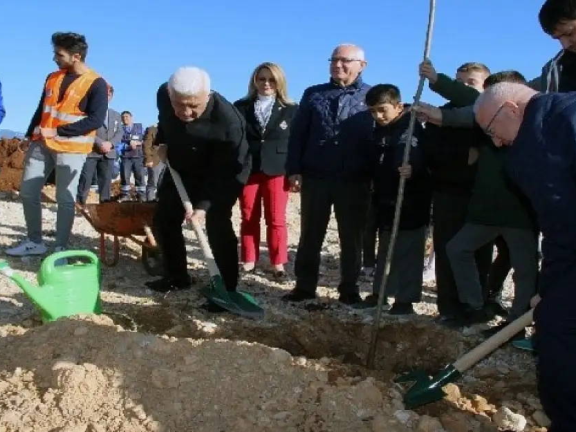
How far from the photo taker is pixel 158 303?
495 cm

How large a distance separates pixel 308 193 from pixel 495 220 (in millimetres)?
1464

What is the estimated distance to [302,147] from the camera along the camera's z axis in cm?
509

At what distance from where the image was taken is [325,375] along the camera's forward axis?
313cm

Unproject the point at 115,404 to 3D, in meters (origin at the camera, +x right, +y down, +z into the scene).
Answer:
(-0.76, 0.82, 2.88)

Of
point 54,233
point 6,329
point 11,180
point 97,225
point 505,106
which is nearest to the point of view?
point 505,106

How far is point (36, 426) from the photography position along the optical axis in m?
2.73

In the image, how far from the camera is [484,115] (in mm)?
2580

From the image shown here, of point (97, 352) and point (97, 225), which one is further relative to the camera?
point (97, 225)

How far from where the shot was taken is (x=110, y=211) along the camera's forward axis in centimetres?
576

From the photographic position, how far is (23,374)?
3.08m

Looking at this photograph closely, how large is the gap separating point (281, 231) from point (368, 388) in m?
3.10

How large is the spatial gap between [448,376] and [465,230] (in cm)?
150

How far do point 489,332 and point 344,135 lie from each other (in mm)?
1744

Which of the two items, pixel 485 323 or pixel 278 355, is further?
pixel 485 323

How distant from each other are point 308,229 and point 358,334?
97 centimetres

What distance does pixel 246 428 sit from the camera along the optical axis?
2.72m

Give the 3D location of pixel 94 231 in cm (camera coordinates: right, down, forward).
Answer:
(-246, 19, 836)

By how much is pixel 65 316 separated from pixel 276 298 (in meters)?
1.96

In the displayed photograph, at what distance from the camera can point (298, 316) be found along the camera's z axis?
4817 mm

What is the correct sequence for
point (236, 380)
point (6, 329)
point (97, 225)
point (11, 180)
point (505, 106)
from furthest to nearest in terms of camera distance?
1. point (11, 180)
2. point (97, 225)
3. point (6, 329)
4. point (236, 380)
5. point (505, 106)

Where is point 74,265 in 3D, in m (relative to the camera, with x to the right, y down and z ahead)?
(-1.33, 0.31, 4.10)

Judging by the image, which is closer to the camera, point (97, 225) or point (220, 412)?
point (220, 412)
